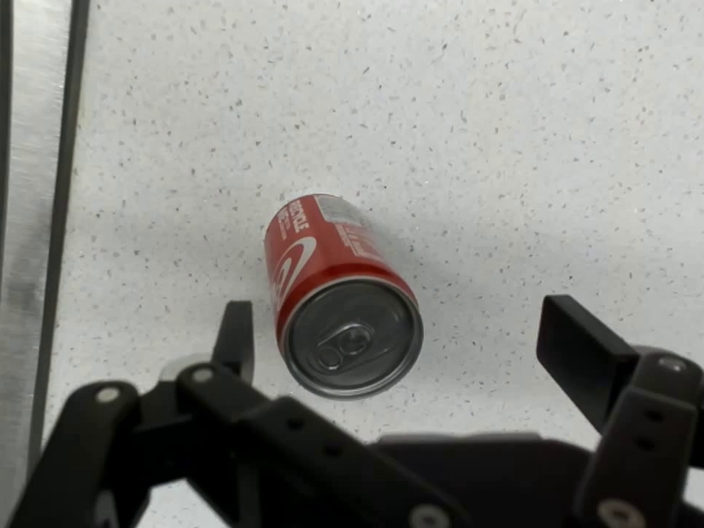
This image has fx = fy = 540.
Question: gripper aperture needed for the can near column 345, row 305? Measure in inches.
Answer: about 1.9 in

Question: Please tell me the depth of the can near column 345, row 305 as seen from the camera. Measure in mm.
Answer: about 195 mm

